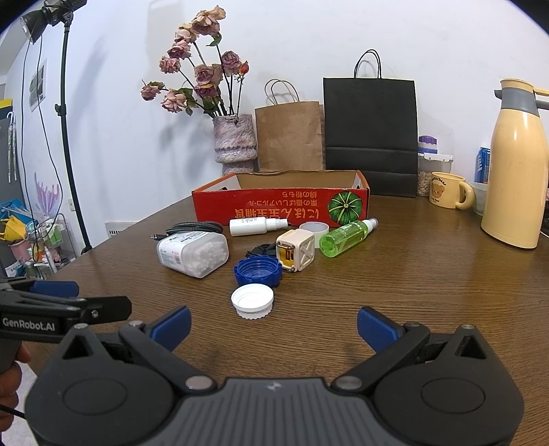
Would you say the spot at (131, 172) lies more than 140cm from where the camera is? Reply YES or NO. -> NO.
